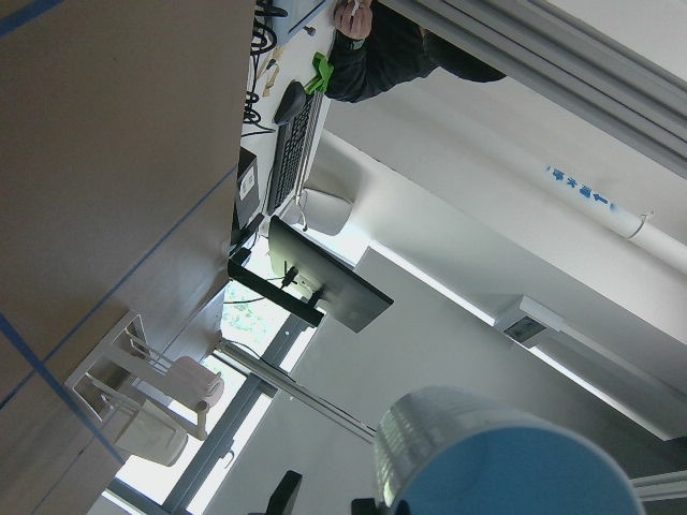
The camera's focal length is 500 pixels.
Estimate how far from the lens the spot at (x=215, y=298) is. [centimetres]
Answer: 125.0 centimetres
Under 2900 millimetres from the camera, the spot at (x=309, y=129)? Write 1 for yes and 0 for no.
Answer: 1
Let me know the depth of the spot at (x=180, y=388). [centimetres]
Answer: 70.2 centimetres
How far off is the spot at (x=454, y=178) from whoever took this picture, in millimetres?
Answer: 2449 millimetres
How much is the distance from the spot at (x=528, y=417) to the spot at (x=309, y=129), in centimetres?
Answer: 137.6 centimetres
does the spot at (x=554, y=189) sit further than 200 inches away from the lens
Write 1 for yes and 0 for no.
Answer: 0
